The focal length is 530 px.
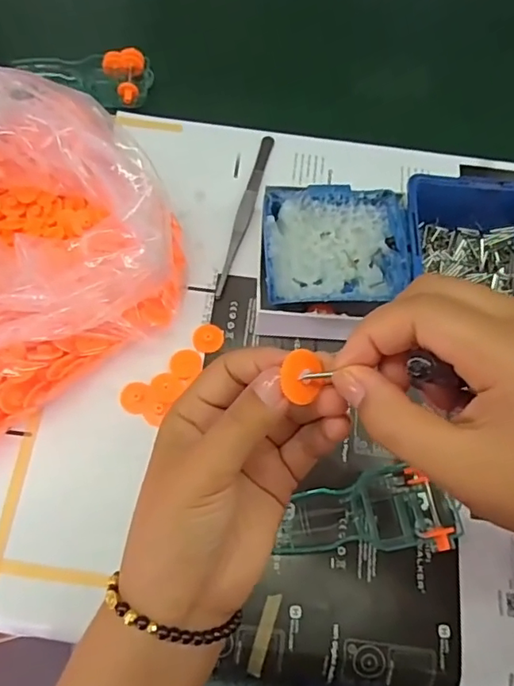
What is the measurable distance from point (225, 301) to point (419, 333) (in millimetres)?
226

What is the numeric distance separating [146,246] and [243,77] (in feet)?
2.033

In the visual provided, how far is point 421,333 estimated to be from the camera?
19.3cm

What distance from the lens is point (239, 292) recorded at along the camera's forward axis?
404 mm

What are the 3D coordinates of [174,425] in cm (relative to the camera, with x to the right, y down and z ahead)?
(-3.9, 3.9, 25.0)

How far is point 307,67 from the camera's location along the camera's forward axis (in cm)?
81.0

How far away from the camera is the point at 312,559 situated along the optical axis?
0.338 metres

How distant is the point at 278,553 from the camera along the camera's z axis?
0.335 metres

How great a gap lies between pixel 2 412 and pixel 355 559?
243mm

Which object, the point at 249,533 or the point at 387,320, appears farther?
the point at 249,533

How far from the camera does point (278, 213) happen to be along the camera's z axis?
388 millimetres

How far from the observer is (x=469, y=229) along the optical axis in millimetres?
421

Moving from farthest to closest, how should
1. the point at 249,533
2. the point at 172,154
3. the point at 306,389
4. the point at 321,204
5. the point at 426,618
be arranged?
the point at 172,154 → the point at 321,204 → the point at 426,618 → the point at 249,533 → the point at 306,389

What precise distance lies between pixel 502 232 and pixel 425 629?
0.290 m

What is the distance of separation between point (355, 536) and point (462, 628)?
82 mm

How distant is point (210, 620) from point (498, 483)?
135mm

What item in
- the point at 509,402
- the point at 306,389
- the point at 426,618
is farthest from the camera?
the point at 426,618

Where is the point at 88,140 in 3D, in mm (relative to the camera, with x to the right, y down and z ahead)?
(-106, -127, 335)

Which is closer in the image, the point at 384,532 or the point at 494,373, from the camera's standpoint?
the point at 494,373

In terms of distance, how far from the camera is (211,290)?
40.4cm

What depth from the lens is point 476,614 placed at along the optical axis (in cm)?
32.9

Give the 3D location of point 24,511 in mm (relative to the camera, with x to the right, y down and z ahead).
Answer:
(-150, 109, 342)

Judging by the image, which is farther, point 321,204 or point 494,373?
point 321,204
